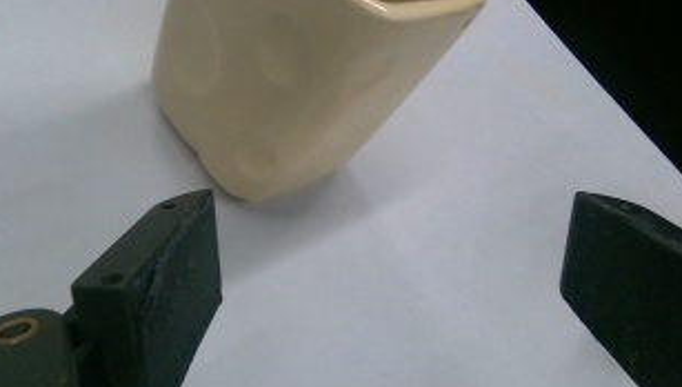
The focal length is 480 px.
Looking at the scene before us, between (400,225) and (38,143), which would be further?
(400,225)

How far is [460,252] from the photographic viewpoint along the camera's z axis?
270 millimetres

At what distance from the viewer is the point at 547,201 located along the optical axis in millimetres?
339

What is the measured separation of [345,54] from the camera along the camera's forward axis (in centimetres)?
14.4

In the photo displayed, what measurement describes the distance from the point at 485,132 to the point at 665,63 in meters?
0.908

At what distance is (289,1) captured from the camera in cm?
14.3

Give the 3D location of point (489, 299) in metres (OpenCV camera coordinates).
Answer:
(0.081, 0.058, 0.260)

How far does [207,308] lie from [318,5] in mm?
90

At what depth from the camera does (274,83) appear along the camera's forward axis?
16.2 cm

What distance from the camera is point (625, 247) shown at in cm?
8.3

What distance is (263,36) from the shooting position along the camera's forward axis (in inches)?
6.12

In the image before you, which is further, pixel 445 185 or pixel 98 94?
pixel 445 185

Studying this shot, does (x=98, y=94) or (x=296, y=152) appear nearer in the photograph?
(x=296, y=152)

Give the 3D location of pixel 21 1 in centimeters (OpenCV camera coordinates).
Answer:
(-14.5, -8.7, 22.1)

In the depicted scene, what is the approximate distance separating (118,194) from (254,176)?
5.4 centimetres

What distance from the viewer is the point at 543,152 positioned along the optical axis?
1.222ft

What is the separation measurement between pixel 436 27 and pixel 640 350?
114mm

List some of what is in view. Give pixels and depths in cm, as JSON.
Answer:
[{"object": "cream cup", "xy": [305, 56], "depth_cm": 14.9}]
